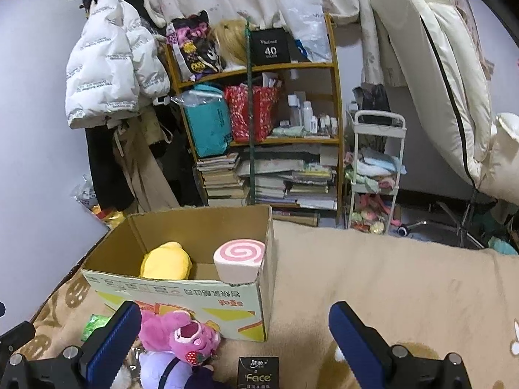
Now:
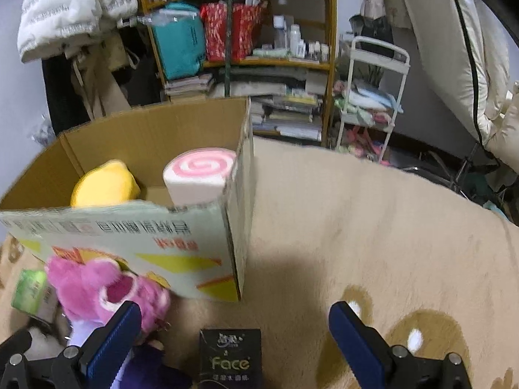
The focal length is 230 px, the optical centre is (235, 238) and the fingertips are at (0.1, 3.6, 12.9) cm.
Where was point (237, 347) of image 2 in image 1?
[263, 368]
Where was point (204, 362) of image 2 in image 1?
[241, 377]
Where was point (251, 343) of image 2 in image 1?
[272, 366]
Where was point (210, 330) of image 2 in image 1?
[245, 358]
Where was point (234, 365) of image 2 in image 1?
[260, 378]
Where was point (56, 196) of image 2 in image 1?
[127, 264]
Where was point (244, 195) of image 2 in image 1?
[269, 270]
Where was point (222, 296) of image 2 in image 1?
[253, 337]
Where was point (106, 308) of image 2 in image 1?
[179, 341]
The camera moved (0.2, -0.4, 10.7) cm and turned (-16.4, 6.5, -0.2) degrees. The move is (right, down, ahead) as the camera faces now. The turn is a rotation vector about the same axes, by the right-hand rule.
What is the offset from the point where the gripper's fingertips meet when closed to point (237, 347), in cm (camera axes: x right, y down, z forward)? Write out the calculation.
Same point in image 1: (263, 368)
Lens distortion: too large to triangulate
Estimated depth: about 15.4 cm
Right of the camera: about 0.2 cm
Down from the camera: about 8.0 cm
Offset = (right, down, depth) - fingertips = (0.2, 8.0, 15.4) - (0.1, 3.6, 12.9) = (0.1, 4.4, 2.5) cm
If I closed now, would that point be between the fingertips? no
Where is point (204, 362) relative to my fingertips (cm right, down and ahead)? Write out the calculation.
Same point in image 1: (241, 377)
Lens distortion: too large to triangulate
Estimated depth: about 14.9 cm
Right of the camera: about -2.3 cm
Down from the camera: about 9.0 cm
Offset = (right, down, depth) - fingertips = (-2.3, 9.0, 14.9) - (0.1, 3.6, 12.9) = (-2.4, 5.4, 2.0) cm
If I closed now, would that point be between the fingertips? no
